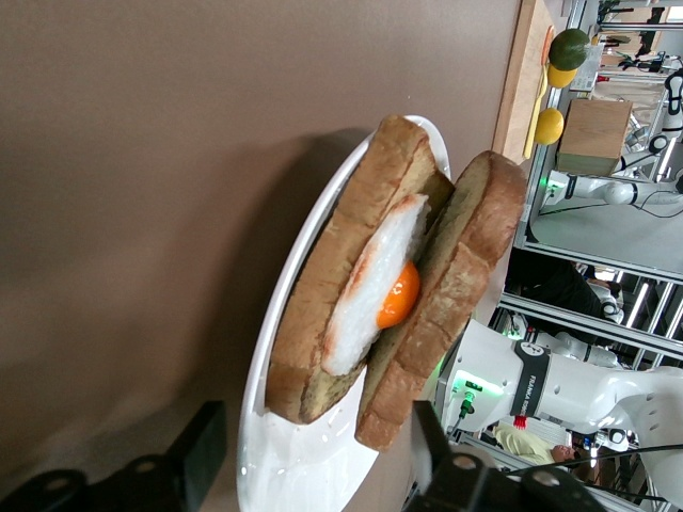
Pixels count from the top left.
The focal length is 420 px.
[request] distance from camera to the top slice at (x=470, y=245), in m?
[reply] 0.162
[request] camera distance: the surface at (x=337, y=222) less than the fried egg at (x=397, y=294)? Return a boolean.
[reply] True
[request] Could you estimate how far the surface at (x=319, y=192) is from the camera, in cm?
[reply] 19.8
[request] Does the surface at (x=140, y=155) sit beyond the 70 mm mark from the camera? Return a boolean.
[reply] True
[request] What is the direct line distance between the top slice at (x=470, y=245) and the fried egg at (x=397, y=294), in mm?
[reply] 35
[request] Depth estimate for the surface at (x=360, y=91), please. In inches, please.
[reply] 8.2
